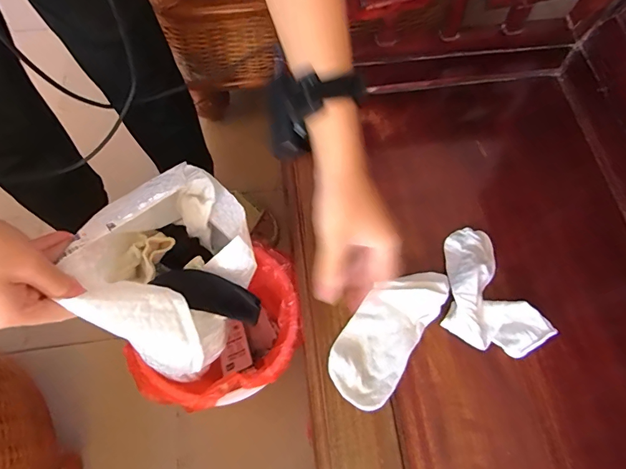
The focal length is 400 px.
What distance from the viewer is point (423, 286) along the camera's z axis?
0.455 meters

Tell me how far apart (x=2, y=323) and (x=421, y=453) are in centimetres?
38.6

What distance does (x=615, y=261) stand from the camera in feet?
1.638

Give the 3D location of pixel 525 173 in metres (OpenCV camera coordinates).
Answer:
(0.296, -0.084, 0.560)

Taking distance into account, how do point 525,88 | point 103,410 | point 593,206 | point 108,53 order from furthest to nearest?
point 103,410 → point 525,88 → point 593,206 → point 108,53

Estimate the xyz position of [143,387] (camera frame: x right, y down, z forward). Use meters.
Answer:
(-0.237, 0.213, 0.562)

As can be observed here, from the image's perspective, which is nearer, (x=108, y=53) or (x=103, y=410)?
(x=108, y=53)

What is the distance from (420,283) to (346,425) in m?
0.171

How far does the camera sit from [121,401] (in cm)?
76.1

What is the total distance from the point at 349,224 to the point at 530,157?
1.311 feet

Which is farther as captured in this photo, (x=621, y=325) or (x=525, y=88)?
(x=525, y=88)

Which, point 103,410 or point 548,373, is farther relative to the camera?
point 103,410

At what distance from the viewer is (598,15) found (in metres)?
0.568

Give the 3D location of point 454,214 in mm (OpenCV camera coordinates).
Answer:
(184, -26, 524)

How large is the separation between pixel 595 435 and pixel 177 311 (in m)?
0.445

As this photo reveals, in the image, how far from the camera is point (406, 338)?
449 mm

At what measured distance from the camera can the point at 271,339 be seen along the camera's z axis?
745 mm

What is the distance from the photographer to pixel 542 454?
416 millimetres

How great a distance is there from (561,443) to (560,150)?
0.389m

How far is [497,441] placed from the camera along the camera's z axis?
1.376ft

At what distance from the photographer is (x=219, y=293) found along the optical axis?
0.385 m

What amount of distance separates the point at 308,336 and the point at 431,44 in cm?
45.9

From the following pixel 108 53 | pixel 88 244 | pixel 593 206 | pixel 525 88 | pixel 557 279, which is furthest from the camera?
pixel 525 88
